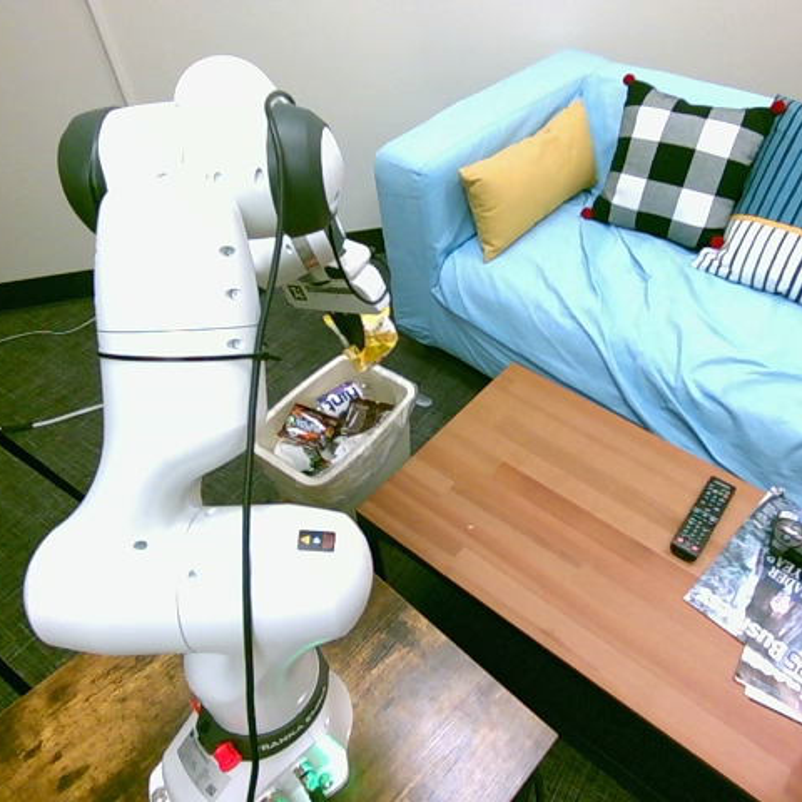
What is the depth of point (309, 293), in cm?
109.6
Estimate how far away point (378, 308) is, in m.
1.036
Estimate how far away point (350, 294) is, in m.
1.047
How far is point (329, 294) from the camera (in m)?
1.073
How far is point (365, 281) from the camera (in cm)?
101.0
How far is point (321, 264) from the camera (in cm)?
91.7
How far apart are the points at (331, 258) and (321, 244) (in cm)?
2.9
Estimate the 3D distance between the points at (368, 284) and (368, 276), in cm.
1.4
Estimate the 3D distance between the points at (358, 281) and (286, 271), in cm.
13.7
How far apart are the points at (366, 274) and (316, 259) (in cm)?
12.5
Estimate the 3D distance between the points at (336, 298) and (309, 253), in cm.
18.2
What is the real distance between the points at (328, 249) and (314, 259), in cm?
2.3
